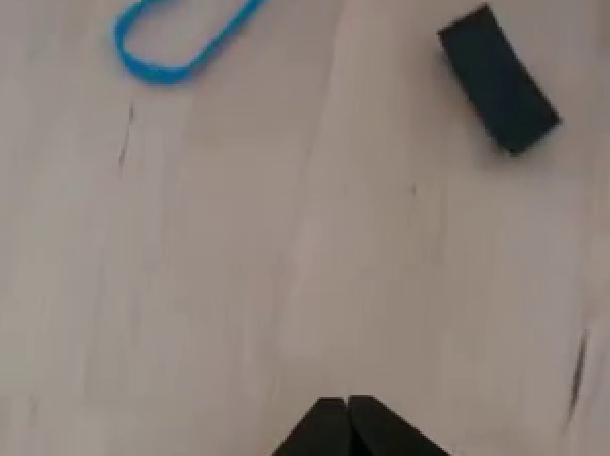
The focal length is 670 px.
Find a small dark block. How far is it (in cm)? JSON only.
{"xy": [512, 107], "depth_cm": 21.9}
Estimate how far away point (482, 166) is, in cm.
23.2
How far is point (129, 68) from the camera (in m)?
0.239
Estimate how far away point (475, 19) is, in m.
0.227
